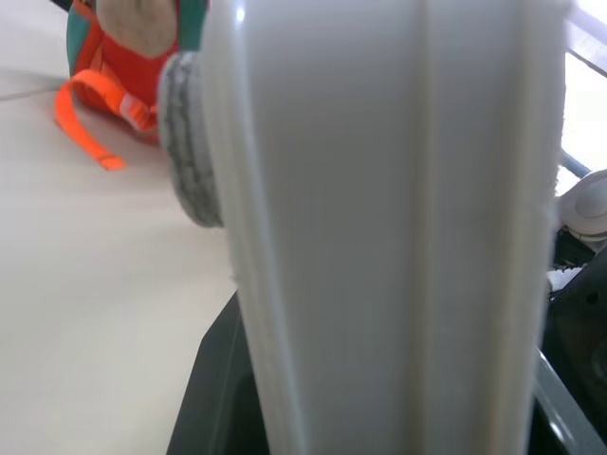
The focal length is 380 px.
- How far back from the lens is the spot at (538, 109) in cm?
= 5
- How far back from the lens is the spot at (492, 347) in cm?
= 6
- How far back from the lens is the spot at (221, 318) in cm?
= 7
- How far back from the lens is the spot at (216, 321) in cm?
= 7
